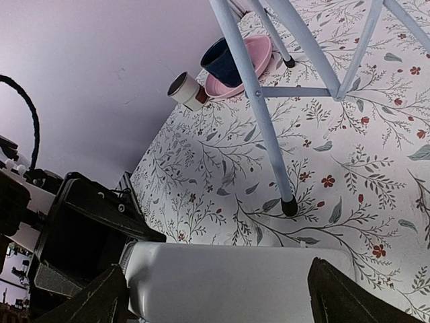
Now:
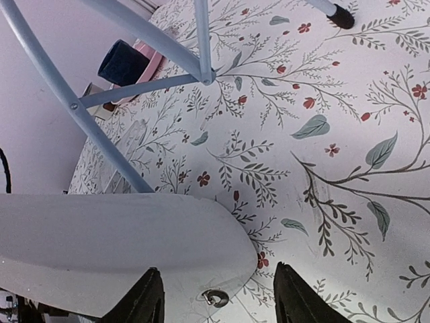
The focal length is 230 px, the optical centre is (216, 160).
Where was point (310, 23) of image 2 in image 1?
[419, 68]
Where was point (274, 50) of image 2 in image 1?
[391, 83]
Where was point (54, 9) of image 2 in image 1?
out of view
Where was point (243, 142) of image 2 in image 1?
[367, 156]
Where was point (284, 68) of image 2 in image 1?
[401, 101]
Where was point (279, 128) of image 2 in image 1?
[398, 149]
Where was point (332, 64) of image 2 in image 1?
out of view
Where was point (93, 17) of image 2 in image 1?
[183, 9]
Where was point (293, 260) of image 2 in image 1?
[406, 251]
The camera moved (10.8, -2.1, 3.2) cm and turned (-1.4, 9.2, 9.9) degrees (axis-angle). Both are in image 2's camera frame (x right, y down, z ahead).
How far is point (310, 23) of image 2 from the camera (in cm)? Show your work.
Same point in image 1: (419, 68)
Lens distortion: too large to triangulate
Depth by eye: about 20.7 cm
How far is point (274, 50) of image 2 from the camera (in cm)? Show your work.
Same point in image 1: (391, 83)
Lens distortion: too large to triangulate
Depth by eye: about 23.0 cm
